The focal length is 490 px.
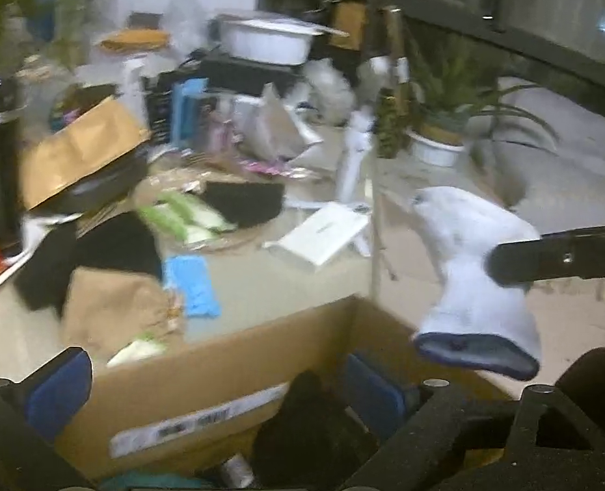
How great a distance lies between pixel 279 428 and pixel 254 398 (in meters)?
0.030

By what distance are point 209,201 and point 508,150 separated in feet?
4.900

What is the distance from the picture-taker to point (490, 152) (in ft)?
6.302

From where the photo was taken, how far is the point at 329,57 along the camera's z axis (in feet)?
4.920

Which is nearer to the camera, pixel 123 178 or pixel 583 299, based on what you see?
pixel 123 178

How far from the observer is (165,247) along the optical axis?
65.3 centimetres

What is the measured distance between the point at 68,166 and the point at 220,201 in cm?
23.2

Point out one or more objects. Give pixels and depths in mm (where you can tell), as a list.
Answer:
- open cardboard box (222, 365): 284 mm
- tan cloth (118, 306): 457 mm
- white sock (475, 280): 217 mm
- blue face mask (192, 284)

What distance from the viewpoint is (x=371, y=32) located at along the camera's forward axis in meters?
1.457

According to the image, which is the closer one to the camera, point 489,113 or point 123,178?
point 123,178

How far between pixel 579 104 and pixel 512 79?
19.06 inches

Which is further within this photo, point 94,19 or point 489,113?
point 489,113

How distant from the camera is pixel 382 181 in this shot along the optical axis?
1.552m

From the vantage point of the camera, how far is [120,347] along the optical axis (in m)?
0.455

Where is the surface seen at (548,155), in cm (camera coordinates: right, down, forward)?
(100.5, -35.2, 174.6)

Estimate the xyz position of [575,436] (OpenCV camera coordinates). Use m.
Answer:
(0.055, 0.036, 0.078)

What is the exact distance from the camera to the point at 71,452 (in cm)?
23.3

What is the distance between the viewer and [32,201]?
1.905 ft
